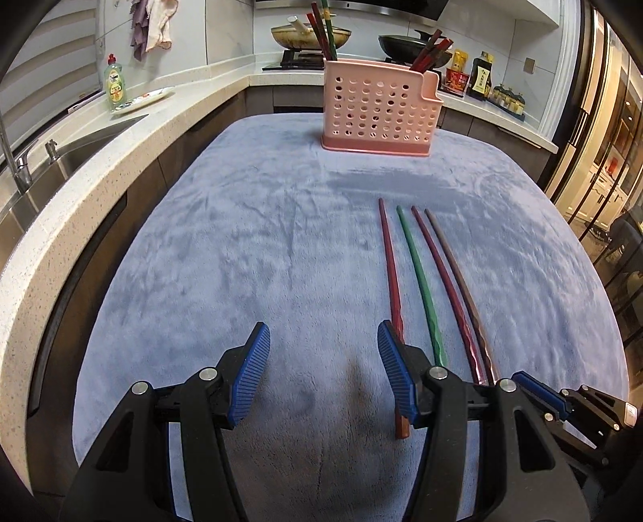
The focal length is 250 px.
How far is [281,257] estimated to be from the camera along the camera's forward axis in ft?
0.70

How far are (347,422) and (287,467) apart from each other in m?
0.05

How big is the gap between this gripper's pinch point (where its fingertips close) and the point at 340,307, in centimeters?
5.7

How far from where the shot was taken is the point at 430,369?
0.246ft

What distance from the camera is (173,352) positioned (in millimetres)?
151

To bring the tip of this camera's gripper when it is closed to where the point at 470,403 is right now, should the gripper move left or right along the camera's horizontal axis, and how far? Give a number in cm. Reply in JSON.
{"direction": "right", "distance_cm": 4.9}

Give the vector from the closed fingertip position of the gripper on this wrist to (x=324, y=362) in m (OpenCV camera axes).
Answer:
(0.002, 0.034, 0.027)

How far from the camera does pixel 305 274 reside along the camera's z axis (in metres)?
0.20

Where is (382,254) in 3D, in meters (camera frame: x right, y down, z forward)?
(0.055, -0.006, 0.222)

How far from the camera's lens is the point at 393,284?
19.8cm

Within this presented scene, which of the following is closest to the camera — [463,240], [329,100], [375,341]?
[375,341]

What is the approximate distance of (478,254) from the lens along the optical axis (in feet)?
0.74

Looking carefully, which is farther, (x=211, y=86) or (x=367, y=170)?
(x=211, y=86)

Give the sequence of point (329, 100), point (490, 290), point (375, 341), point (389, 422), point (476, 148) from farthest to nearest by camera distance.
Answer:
1. point (476, 148)
2. point (329, 100)
3. point (490, 290)
4. point (375, 341)
5. point (389, 422)

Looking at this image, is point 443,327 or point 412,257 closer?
point 443,327

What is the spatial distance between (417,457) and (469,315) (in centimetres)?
12.3

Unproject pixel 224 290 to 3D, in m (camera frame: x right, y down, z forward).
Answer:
(-0.080, 0.024, 0.190)

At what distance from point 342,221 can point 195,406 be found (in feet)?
0.71

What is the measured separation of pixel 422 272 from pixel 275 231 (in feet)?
0.47

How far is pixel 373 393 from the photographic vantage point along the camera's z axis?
144 mm

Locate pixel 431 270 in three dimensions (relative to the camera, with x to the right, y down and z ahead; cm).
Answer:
(10.1, 0.9, 21.2)

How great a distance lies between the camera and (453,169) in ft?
1.14

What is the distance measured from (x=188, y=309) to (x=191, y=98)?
1.576ft

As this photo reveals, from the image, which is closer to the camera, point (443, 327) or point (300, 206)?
point (443, 327)

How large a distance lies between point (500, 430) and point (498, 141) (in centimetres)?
107.3

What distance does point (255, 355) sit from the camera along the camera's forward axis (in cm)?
9.6

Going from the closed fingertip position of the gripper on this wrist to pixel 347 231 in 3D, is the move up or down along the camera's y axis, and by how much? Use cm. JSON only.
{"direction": "up", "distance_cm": 6.3}
